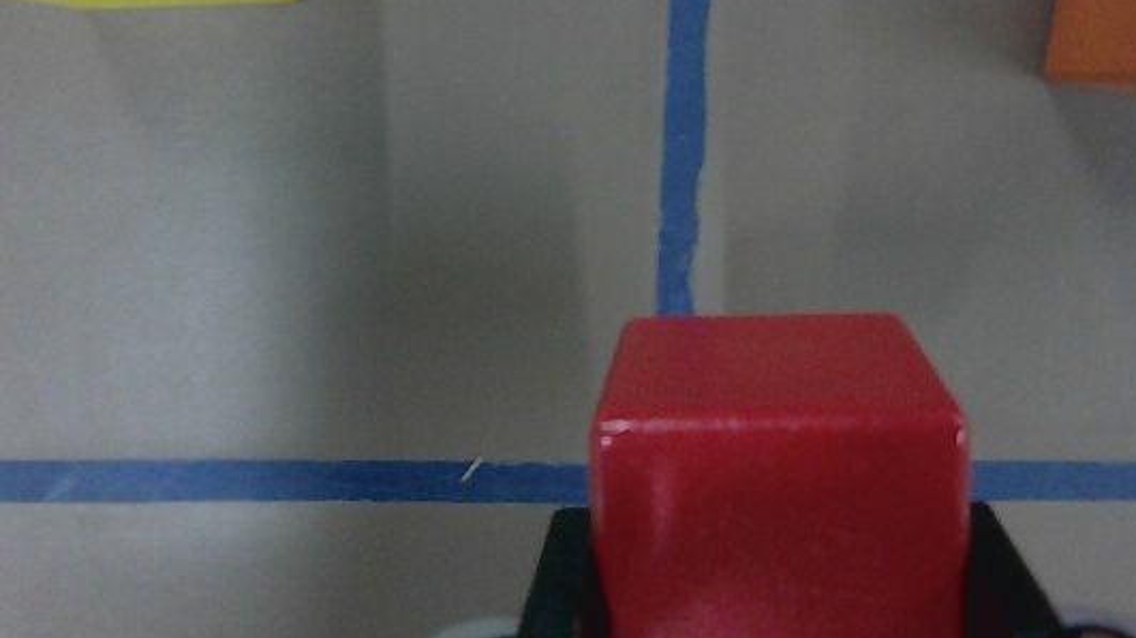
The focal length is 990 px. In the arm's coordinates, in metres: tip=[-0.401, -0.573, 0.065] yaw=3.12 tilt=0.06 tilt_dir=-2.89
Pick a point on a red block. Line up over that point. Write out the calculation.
Red block: at (781, 457)
Going straight down, the gripper lands at: (767, 558)
Offset right in the picture ≈ -0.002 m
Offset up in the picture ≈ 0.027 m
Picture right, in the arm's axes = (cos(yaw), sin(yaw)) = (cos(3.12), sin(3.12)) = (-1.000, 0.022)
Picture up, in the arm's axes = (-sin(yaw), cos(yaw)) = (-0.022, -1.000)
Move = offset right × picture right + offset up × picture up = -0.002 × (-1.000, 0.022) + 0.027 × (-0.022, -1.000) = (0.001, -0.027) m
Target = tip + move = (-0.401, -0.573) + (0.001, -0.027) = (-0.400, -0.600) m
Length of the move = √(0.001² + (-0.027)²) = 0.027 m
Already lined up (within 0.02 m)? 0.027 ≥ 0.02, so no
